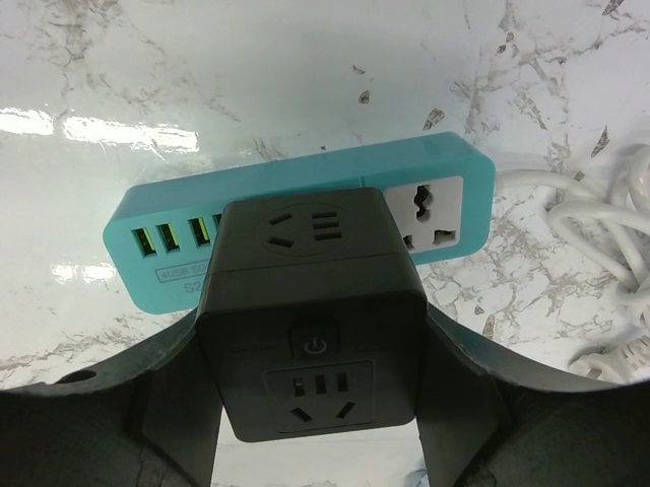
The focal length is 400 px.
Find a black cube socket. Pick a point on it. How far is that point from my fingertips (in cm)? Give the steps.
Where the fingertips would meet: pixel (318, 299), depth: about 14.9 cm
Black cube socket: pixel (310, 322), depth: about 10.0 cm
Ahead = object depth - fingertip depth = 10.0 - 14.9 = -4.9 cm
Right of the fingertips: about -0.1 cm
Down from the fingertips: about -0.1 cm
Total distance = sqrt(ahead^2 + right^2 + down^2) = sqrt((-4.9)^2 + (-0.1)^2 + (-0.1)^2) = 4.9 cm
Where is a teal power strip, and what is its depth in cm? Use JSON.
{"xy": [160, 232], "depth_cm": 15.4}
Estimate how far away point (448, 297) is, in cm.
23.5
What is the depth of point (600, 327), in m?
0.272
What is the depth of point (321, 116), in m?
0.169
